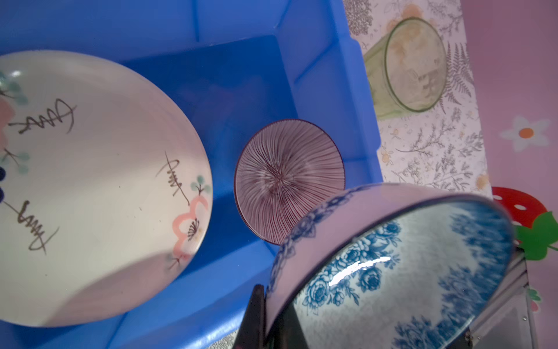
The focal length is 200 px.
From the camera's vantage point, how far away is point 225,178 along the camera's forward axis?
8.89 inches

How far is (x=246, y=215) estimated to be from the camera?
0.597 ft

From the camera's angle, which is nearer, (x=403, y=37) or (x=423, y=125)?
(x=403, y=37)

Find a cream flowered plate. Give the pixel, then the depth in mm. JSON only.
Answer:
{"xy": [99, 181], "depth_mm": 169}

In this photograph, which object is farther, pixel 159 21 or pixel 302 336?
pixel 159 21

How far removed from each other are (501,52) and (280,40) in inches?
16.95

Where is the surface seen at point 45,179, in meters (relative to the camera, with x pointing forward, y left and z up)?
(0.158, 0.183, 0.003)

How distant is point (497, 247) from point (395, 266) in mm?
51

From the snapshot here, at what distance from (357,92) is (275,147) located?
0.092m

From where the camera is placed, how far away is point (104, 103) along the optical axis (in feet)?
0.535

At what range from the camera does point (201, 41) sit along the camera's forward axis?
0.204 m

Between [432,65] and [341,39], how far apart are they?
0.379 feet

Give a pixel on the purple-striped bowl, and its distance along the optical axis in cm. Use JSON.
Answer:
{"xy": [288, 178], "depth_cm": 23.3}

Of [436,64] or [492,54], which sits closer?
[436,64]

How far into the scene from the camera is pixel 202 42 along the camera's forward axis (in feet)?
0.672

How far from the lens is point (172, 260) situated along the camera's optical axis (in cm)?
18.1

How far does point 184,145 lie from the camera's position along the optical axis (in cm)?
17.9

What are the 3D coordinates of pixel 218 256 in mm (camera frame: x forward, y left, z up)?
(228, 61, -80)

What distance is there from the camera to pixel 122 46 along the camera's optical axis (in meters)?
0.174
